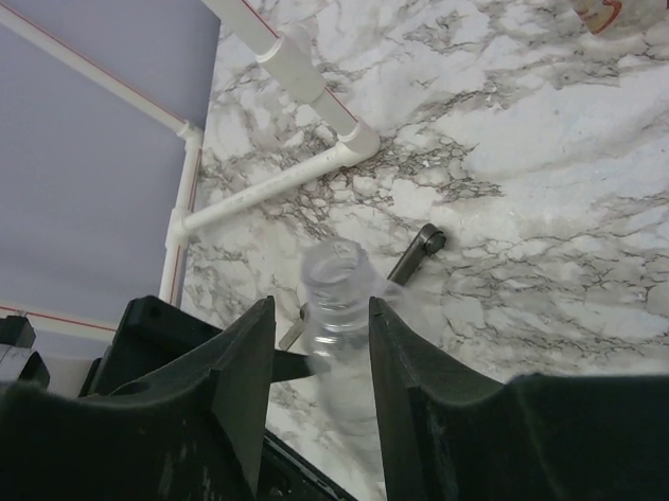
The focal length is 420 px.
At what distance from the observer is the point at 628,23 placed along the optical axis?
1.044ft

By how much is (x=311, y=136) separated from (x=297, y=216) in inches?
4.34

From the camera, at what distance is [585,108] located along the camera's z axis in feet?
1.12

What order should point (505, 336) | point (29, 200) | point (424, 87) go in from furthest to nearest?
point (29, 200), point (424, 87), point (505, 336)

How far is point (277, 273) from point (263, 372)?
483 millimetres

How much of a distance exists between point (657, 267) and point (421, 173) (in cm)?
22.6

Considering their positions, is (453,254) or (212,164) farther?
(212,164)

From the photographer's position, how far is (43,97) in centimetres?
59.8

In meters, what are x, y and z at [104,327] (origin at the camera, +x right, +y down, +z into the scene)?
(-0.298, 0.100, 0.536)

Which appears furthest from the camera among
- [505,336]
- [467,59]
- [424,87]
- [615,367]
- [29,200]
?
[29,200]

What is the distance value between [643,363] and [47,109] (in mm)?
773

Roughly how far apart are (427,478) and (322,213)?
489 millimetres

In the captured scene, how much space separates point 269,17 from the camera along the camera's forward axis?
63.0cm

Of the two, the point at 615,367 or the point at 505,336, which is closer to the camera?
the point at 615,367

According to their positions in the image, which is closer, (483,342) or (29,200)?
(483,342)

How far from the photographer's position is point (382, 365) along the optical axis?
0.337 ft

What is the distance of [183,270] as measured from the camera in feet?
2.55

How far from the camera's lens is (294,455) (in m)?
0.56

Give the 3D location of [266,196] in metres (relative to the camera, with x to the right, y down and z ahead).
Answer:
(-0.092, -0.073, 0.563)

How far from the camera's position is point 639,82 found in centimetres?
31.8

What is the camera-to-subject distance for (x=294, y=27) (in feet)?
1.25

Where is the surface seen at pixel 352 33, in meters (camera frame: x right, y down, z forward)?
(0.023, -0.272, 0.518)

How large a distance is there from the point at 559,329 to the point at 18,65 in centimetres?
74.0
